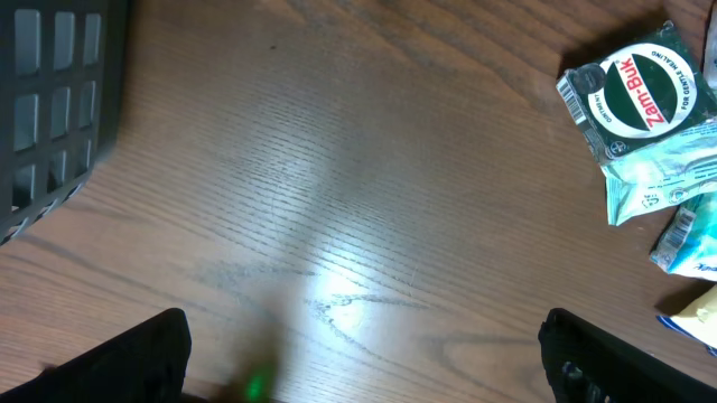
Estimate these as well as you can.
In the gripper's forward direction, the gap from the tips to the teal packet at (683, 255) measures 150 mm.
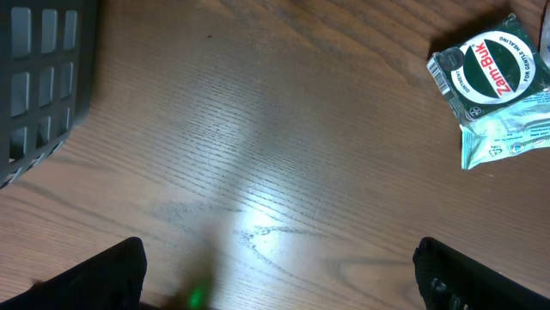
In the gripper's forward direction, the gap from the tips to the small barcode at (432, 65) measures 171 mm.
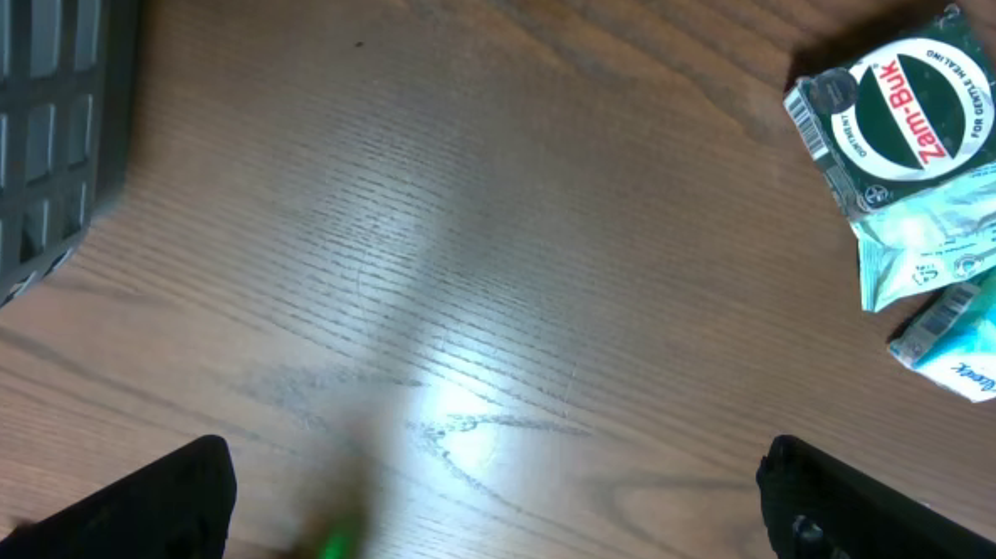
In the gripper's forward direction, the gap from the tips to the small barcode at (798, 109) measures 168 mm.
